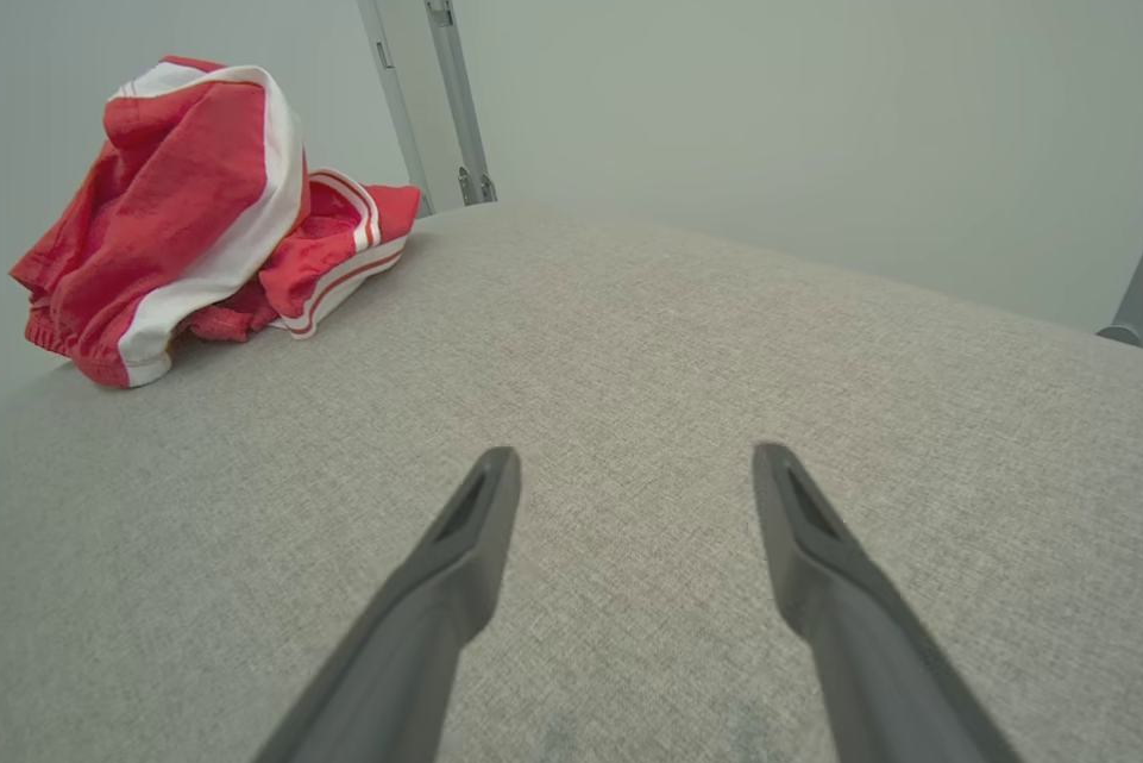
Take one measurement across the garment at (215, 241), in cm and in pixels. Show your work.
Real size: about 18.3 cm
Edge pixels: (126, 386), (294, 113)
Size in pixels = sqrt((294 - 126)^2 + (386 - 113)^2) = 321 px
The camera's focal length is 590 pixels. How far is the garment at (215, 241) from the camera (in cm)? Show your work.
Distance = focal length * real size / size in pixels = 590 * 18.3 / 321 = 33.6 cm
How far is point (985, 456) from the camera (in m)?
0.210
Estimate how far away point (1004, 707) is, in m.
0.141
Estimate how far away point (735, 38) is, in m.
0.625
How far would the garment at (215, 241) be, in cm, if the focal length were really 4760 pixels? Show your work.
Distance = focal length * real size / size in pixels = 4760 * 18.3 / 321 = 271.4 cm
